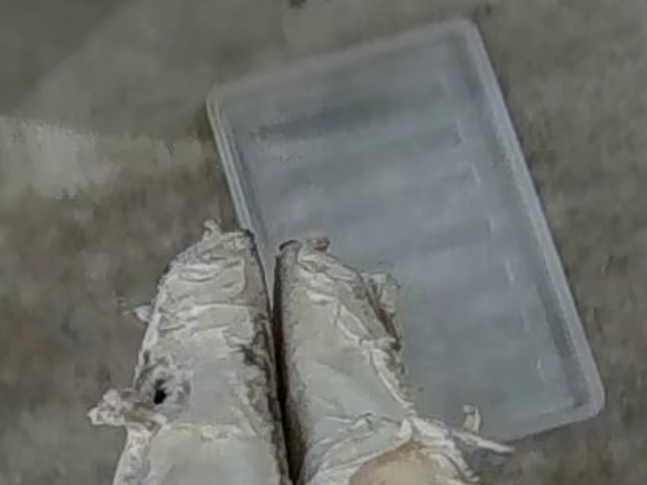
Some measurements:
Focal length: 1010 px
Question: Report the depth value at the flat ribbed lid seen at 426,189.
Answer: approx. 675 mm

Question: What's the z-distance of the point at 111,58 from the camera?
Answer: approx. 685 mm

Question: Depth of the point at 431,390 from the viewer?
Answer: approx. 643 mm

